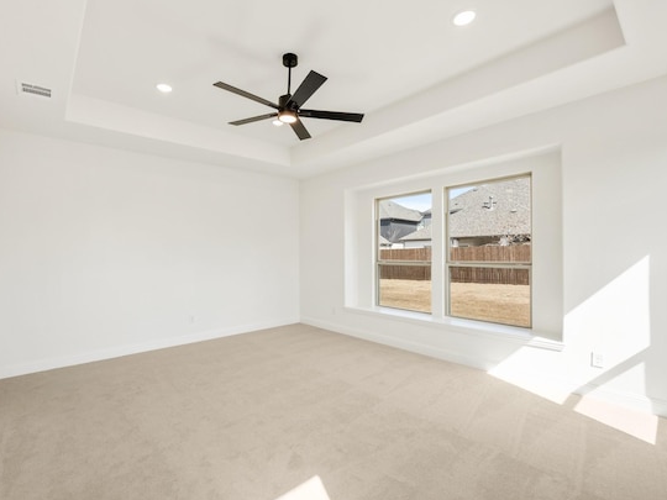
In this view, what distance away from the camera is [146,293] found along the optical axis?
4.33 m

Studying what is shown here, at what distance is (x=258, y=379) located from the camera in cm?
338

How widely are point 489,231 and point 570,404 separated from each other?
1.93 m

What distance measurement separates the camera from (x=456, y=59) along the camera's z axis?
2.95 meters

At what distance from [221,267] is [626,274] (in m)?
4.69

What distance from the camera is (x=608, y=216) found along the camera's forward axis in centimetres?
303

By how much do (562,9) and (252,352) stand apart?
4.36m

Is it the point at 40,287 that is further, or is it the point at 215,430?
the point at 40,287

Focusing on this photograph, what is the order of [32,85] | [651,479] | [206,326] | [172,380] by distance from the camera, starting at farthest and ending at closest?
[206,326] → [172,380] → [32,85] → [651,479]

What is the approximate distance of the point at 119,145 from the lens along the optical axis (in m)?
3.95

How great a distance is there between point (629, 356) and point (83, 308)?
18.1 ft

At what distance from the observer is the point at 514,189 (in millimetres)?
3981

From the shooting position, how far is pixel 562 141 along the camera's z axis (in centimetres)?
328

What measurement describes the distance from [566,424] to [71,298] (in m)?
5.02

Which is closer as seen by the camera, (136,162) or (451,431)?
(451,431)

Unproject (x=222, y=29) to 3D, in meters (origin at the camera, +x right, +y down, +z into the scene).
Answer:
(-0.82, -1.63, 2.43)

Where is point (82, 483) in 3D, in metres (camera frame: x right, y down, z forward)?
(-1.42, 1.32, 1.78)

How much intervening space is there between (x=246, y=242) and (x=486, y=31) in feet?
13.5

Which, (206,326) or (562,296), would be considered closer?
(562,296)

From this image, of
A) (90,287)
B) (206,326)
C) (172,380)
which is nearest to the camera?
(172,380)

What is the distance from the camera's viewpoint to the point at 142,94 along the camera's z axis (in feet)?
11.0

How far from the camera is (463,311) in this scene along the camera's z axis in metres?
4.44

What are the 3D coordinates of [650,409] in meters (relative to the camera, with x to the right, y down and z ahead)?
(2.49, 1.26, 2.83)
